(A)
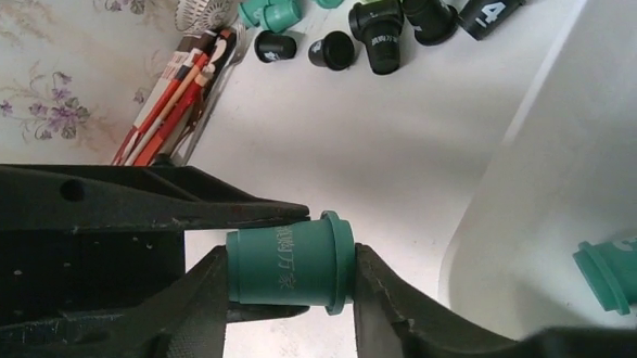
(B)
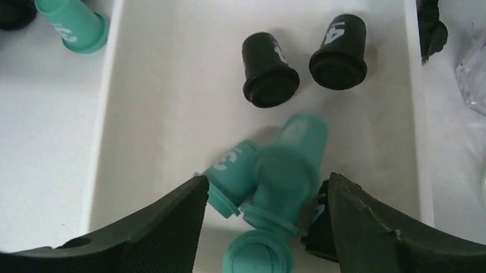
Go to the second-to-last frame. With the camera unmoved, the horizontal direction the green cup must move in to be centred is left.
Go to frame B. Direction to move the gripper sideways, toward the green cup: left.
